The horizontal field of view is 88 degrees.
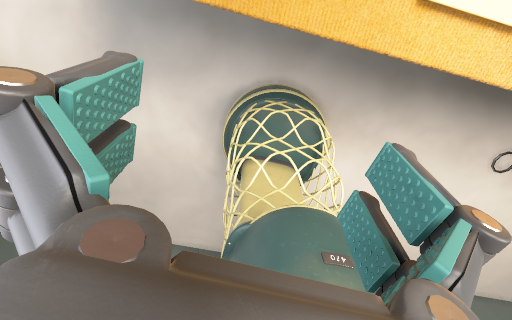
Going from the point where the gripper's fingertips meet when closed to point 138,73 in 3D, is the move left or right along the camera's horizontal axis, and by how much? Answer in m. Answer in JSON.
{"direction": "left", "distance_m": 0.047}

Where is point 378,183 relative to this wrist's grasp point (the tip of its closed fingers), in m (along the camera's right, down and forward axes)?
(0.056, 0.015, -0.008)

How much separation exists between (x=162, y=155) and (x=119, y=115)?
5.270ft

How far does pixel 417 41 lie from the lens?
2.071 feet

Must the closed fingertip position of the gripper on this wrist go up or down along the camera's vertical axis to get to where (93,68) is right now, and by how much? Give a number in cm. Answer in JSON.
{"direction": "up", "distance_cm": 2.4}

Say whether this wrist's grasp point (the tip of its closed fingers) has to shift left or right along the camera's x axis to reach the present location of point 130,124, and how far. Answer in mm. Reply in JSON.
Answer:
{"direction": "left", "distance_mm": 57}

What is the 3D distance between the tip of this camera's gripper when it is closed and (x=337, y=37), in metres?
0.604

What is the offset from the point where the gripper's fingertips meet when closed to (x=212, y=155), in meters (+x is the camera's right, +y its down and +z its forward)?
(-0.266, -0.023, 1.494)

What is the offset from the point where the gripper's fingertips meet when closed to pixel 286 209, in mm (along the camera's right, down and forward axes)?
(76, 128, 531)

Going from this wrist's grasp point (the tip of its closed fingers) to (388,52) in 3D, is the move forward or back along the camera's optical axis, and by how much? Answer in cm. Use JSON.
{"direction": "forward", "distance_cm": 51.4}

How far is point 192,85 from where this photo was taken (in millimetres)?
1419

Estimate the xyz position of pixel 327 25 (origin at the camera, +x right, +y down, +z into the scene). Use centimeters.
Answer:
(16.5, -31.1, 61.4)

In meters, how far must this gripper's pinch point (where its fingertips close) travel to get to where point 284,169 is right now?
1.211

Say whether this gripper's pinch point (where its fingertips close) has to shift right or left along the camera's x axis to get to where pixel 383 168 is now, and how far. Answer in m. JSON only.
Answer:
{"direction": "right", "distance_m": 0.058}

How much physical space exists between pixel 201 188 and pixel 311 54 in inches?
41.01

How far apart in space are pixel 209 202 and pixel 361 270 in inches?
68.29

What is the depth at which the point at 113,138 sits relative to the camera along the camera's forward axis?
0.108 meters

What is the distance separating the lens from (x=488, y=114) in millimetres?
1506

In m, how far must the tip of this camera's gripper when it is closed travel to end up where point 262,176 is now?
1.095

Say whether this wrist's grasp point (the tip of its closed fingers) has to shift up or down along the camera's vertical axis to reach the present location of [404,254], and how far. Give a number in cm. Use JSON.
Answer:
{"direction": "down", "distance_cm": 4.3}
